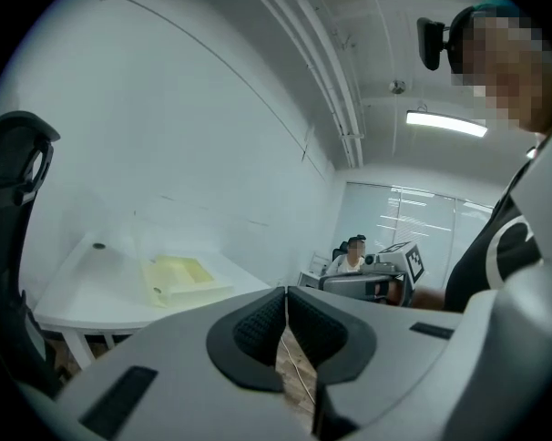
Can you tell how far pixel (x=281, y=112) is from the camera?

~127cm

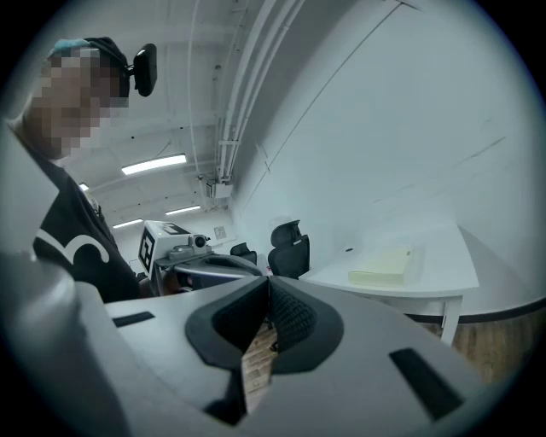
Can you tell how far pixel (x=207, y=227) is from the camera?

~503cm

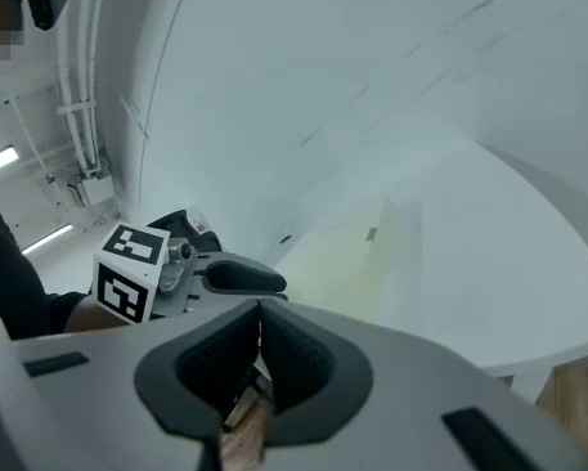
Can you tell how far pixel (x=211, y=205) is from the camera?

~133cm

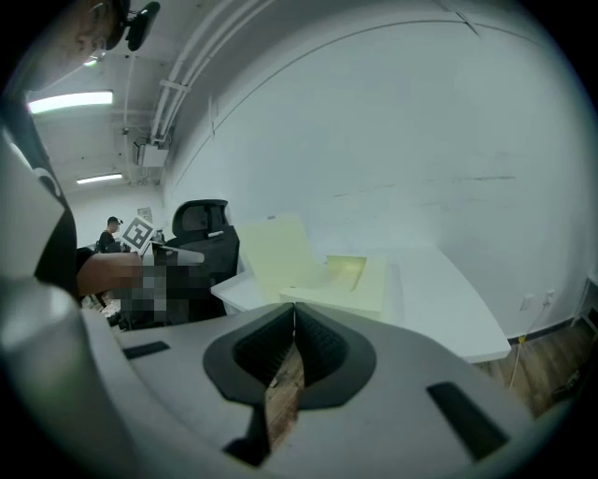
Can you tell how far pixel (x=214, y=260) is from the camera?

~73cm

